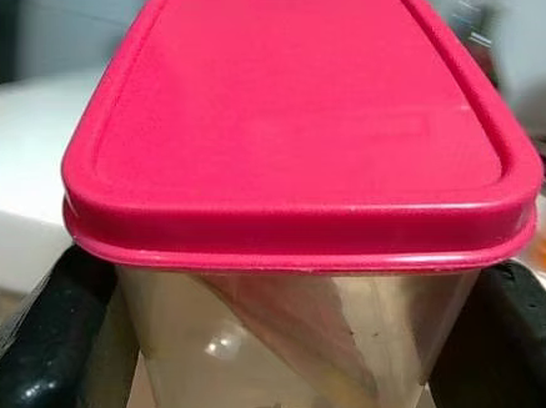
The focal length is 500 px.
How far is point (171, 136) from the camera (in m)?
0.071
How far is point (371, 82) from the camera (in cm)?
8.3
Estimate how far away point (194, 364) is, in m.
0.086
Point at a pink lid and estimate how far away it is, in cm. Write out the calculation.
Location: (281, 121)
Opposite edges: (80, 122), (515, 122)
Apparent size = 515 - 80 = 435 px
Actual size ≈ 6.2 cm
Depth = focal length * actual size / apparent size = 500 * 6.2 / 435 = 7.1 cm
